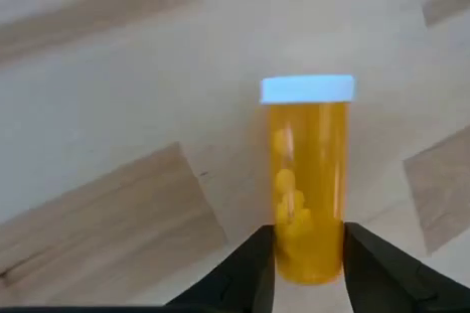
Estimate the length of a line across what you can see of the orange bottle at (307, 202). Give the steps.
Physical size ≈ 5.7 cm
Endpoints: (307, 75), (307, 283)
Size in the image = 283 - 75 = 208 px
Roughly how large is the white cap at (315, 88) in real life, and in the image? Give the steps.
Physical size ≈ 2.5 cm
Endpoints: (260, 90), (353, 87)
Size in the image = sqrt((353 - 260)^2 + (90 - 87)^2) = 93 px
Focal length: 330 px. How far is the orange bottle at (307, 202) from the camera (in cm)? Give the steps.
Distance = focal length * physical size / size in the image = 330 * 5.7 / 208 = 9.0 cm
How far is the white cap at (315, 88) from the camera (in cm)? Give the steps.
Distance = focal length * physical size / size in the image = 330 * 2.5 / 93 = 8.9 cm
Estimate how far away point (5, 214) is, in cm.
8.5
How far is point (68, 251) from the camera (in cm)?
9.2
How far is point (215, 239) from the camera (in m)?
0.11
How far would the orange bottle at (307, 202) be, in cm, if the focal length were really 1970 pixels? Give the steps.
Distance = focal length * physical size / size in the image = 1970 * 5.7 / 208 = 54.0 cm
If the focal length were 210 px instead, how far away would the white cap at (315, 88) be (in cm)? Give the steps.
Distance = focal length * physical size / size in the image = 210 * 2.5 / 93 = 5.6 cm
